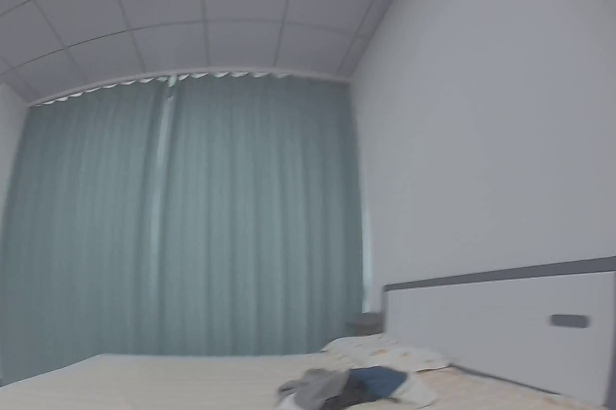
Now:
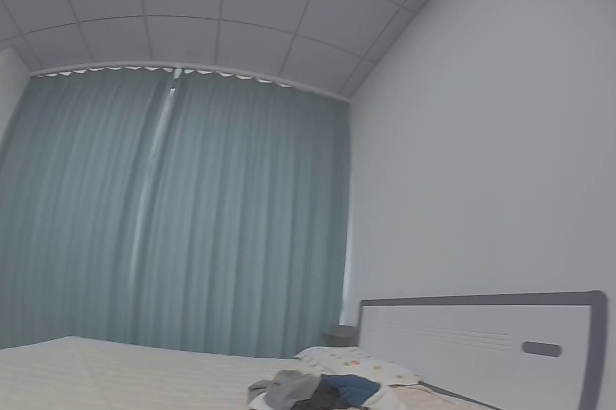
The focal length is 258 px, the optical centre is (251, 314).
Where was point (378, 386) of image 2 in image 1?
[404, 375]
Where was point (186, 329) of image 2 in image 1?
[212, 334]
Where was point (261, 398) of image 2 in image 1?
[290, 399]
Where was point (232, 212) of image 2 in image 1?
[244, 212]
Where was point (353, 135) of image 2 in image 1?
[355, 117]
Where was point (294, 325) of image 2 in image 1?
[319, 317]
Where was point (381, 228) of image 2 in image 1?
[395, 210]
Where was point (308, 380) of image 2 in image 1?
[335, 377]
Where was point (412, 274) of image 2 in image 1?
[433, 255]
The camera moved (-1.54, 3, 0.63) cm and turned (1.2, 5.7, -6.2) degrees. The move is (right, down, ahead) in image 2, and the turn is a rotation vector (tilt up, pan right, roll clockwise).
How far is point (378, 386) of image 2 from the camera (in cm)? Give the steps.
In image 1: (404, 375)
Lens distortion: too large to triangulate
Estimated depth ≈ 76.5 cm
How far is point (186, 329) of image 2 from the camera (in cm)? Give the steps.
In image 1: (212, 334)
Lens distortion: small
Corrected for the turn = (212, 334) rotated by (-1.2, -5.7, 6.2) degrees = (183, 334)
Shift in y = 334 - 329 = 5 px, too small to triangulate
Estimated depth ≈ 187.6 cm
